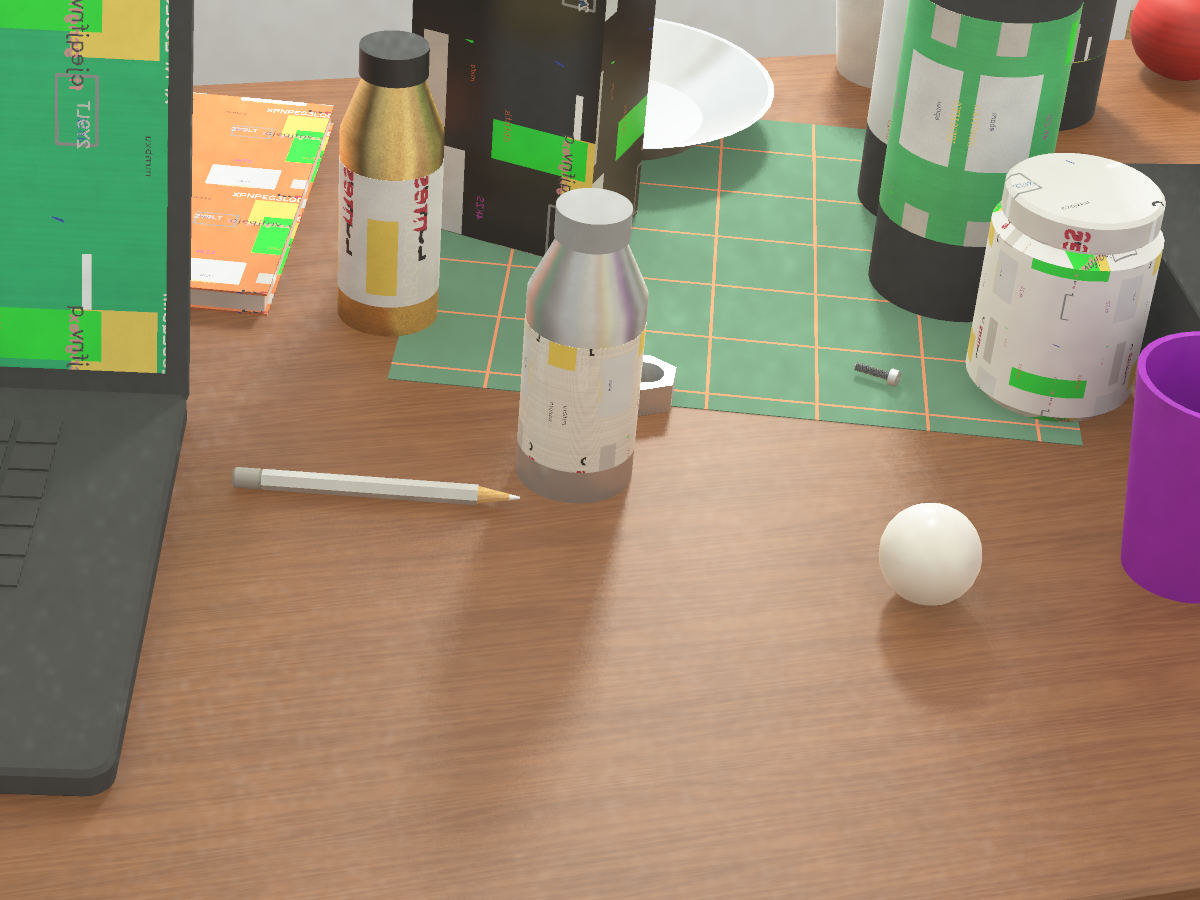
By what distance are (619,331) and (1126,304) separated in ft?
0.761

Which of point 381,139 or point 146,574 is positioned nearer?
point 146,574

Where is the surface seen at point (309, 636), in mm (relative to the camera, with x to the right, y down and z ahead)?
(-108, 69, 910)

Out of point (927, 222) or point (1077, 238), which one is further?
point (927, 222)

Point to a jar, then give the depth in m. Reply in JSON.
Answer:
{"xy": [1066, 286], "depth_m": 1.028}

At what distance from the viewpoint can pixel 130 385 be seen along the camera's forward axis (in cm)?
101.6

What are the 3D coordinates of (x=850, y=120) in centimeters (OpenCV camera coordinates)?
(13.4, -17.7, 131.0)

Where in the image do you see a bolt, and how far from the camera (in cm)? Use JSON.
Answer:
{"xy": [879, 373], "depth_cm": 108.6}

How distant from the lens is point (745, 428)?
104.9 centimetres

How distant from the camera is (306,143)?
3.996 feet

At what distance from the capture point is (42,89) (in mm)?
980

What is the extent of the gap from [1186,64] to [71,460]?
2.277 ft

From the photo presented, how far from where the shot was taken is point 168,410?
1.008m

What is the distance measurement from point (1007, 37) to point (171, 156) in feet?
1.186

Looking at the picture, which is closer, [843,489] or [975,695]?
[975,695]

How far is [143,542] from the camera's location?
0.931 m

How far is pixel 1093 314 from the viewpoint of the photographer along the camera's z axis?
103.4cm

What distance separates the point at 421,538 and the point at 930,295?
0.299m

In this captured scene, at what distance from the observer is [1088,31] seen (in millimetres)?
1288
